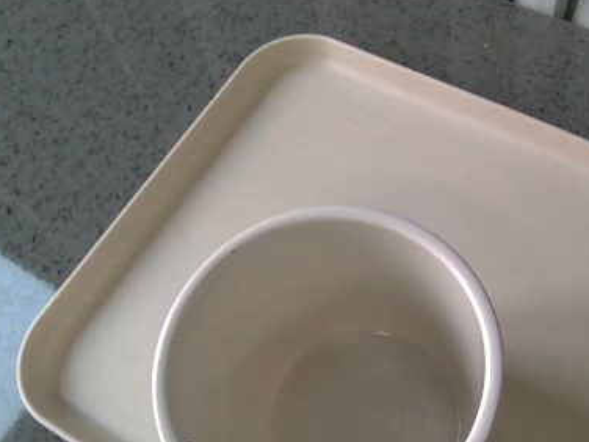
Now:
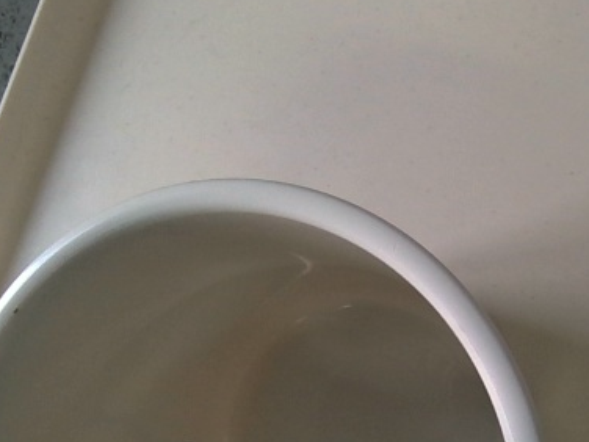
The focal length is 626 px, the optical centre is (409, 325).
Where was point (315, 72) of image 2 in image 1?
[368, 191]
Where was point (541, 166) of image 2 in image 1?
[505, 270]
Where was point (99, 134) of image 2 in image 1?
[212, 201]
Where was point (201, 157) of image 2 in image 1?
hidden
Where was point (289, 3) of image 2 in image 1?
[358, 148]
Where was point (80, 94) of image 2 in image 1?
[204, 175]
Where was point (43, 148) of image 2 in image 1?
[169, 203]
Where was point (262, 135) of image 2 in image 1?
hidden
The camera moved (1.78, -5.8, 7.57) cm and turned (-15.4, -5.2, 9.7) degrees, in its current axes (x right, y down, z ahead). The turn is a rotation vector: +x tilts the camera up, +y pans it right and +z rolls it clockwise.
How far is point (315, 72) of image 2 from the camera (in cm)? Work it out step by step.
Same point in image 1: (368, 191)
Lens distortion: small
Corrected for the turn = (368, 191) rotated by (15.4, 5.2, -9.7) degrees = (384, 6)
Parallax in x = 384 - 315 = 69 px
Pixels from centre = 384 - 409 = -25 px
Depth = (focal length × move right - pixels from centre × move ahead) / parallax = (626 × 1.78 - (-25) × 7.57) / 69 = (1114.28 - (-189.25)) / 69 = 1303.53 / 69 = 18.9 cm
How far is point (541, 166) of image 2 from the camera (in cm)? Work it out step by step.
Same point in image 1: (505, 270)
Lens distortion: small
Corrected for the turn = (505, 270) rotated by (15.4, 5.2, -9.7) degrees = (546, 67)
Parallax in y = 67 - 166 = -99 px
Pixels from centre = 67 - 325 = -258 px
Depth = (focal length × move down - pixels from centre × move ahead) / parallax = (626 × (-5.8) - (-258) × 7.57) / (-99) = (-3630.8 - (-1953.06)) / (-99) = -1677.74 / (-99) = 16.9 cm
